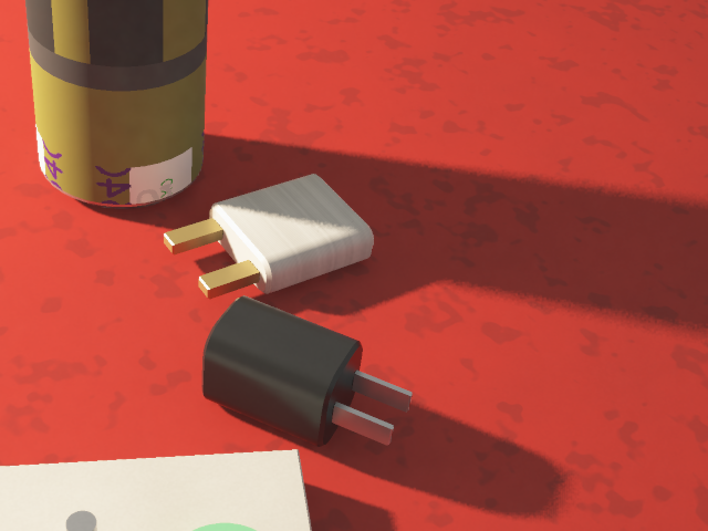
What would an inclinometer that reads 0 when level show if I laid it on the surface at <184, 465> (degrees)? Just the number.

0

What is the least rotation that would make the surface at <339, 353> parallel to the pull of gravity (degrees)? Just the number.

89

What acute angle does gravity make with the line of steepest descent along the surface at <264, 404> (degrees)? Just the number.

0

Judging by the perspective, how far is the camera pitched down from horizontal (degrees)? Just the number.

40

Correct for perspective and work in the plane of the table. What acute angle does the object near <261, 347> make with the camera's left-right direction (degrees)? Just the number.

24

